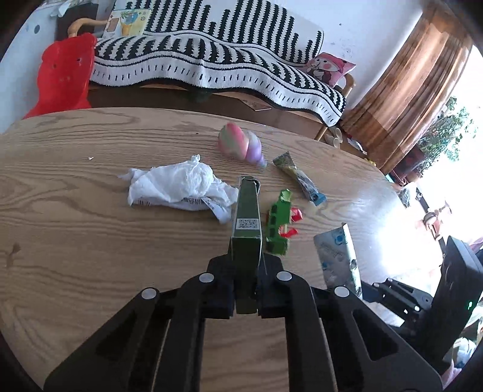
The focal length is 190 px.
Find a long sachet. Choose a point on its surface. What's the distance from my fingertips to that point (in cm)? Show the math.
Where the fingertips would meet: pixel (241, 244), depth ≈ 13.1 cm
Long sachet: pixel (302, 178), depth ≈ 27.3 cm
Ahead = object depth − fingertip depth = 27.3 − 13.1 = 14.2 cm
Right of the fingertips ≈ 9.2 cm
Down from the fingertips ≈ -6.3 cm
Straight-line distance = √(ahead² + right² + down²) = √(14.2² + 9.2² + (-6.3)²) = 18.1 cm
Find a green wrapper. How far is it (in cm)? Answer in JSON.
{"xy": [279, 223], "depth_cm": 19.1}
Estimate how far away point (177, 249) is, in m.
0.168
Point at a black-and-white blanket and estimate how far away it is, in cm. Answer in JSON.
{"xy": [211, 60], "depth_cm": 63.5}
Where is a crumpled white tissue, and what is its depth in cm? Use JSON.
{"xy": [178, 187], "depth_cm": 17.3}
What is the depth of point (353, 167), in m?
0.424
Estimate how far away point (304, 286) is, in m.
0.070
